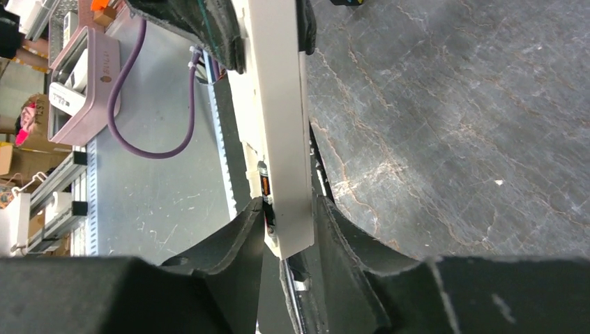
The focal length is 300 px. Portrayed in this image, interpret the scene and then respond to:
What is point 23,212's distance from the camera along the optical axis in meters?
0.70

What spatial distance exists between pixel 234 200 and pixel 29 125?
266.8 cm

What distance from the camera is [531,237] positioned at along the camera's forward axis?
192mm

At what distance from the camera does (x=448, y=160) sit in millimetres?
227

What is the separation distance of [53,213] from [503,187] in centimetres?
81.2

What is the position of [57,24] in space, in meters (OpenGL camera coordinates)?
(-0.606, 0.365, -0.759)

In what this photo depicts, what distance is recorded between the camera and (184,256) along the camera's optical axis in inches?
3.04

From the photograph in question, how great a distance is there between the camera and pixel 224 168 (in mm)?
366

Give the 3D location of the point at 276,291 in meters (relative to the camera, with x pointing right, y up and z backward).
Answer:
(-0.018, -0.121, -0.293)

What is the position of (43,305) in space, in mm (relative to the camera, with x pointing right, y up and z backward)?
(-26, -14, -31)

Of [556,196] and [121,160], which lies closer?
[556,196]

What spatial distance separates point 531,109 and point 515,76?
0.03m

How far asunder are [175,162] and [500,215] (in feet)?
1.27

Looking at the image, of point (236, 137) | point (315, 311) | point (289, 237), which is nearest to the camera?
point (289, 237)

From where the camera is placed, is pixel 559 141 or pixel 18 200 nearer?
pixel 559 141

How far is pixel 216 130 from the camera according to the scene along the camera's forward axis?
15.19 inches

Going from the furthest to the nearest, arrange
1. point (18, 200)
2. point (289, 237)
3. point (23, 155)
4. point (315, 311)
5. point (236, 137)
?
point (23, 155) → point (18, 200) → point (236, 137) → point (315, 311) → point (289, 237)

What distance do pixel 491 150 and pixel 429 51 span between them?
0.309 feet

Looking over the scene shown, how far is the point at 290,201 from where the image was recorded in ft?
0.46

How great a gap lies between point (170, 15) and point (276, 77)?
0.06 meters

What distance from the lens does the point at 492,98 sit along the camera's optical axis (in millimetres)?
216

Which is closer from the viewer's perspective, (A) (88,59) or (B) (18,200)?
(A) (88,59)

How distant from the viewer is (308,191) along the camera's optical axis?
0.14 metres
